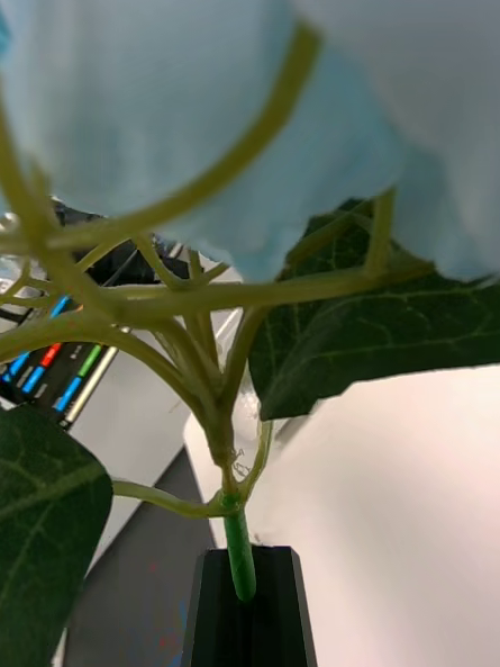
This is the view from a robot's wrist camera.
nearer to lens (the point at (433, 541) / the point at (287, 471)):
The point at (433, 541).
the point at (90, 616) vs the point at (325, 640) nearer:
The point at (325, 640).
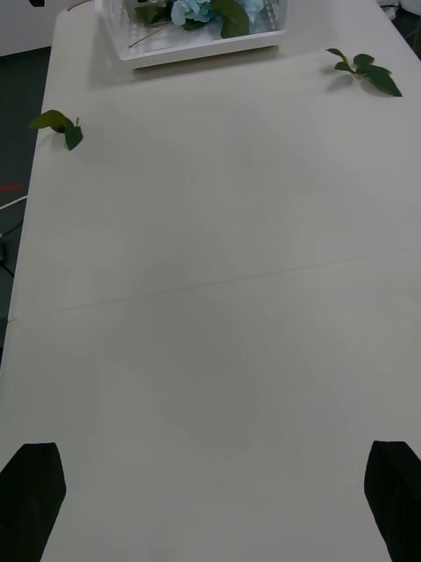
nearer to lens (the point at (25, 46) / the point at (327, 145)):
The point at (327, 145).
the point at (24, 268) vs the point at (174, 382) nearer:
The point at (174, 382).
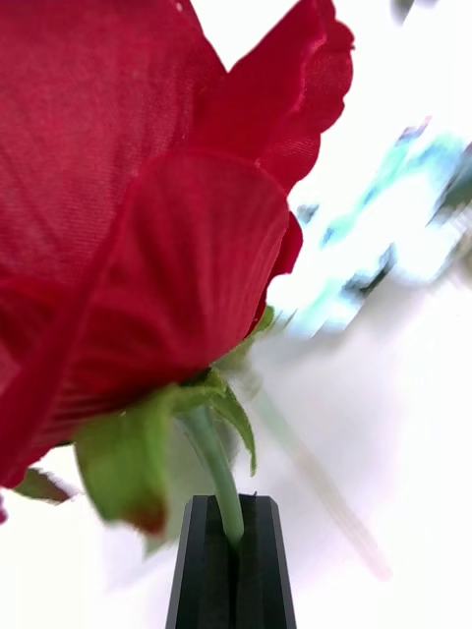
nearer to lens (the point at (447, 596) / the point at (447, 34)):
The point at (447, 596).
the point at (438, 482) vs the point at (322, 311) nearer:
The point at (322, 311).
